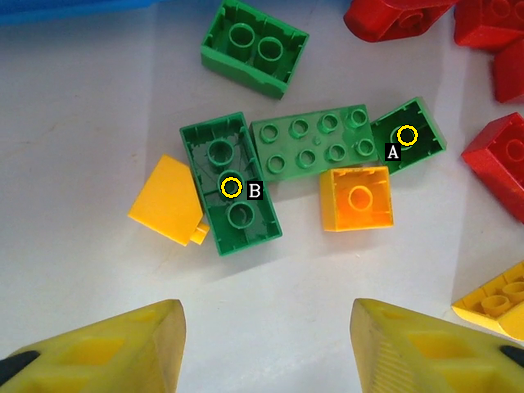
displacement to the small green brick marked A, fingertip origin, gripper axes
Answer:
Right 77 mm, up 26 mm and forward 105 mm.
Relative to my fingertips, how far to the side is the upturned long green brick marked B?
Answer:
Left 17 mm.
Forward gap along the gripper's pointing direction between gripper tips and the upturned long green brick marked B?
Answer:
Around 75 mm.
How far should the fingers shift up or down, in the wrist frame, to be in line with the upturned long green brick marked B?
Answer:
Up 7 mm.
